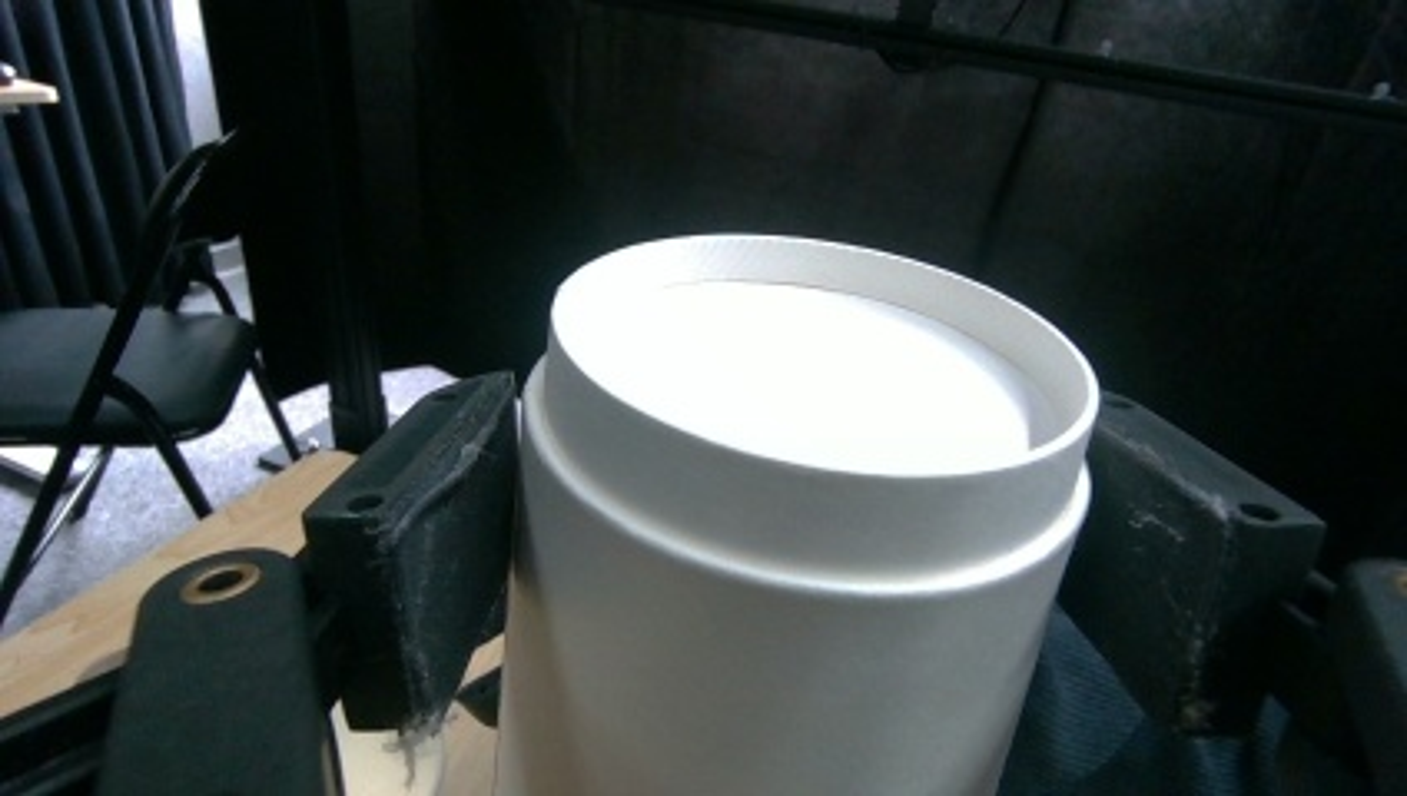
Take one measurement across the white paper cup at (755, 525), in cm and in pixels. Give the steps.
Real size: about 5.7 cm
Opposite edges: (526, 508), (1066, 548)
Size in pixels = sqrt((1066 - 526)^2 + (548 - 508)^2) = 541 px
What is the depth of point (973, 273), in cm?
115.4
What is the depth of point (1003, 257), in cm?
112.7
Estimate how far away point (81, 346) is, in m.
1.05
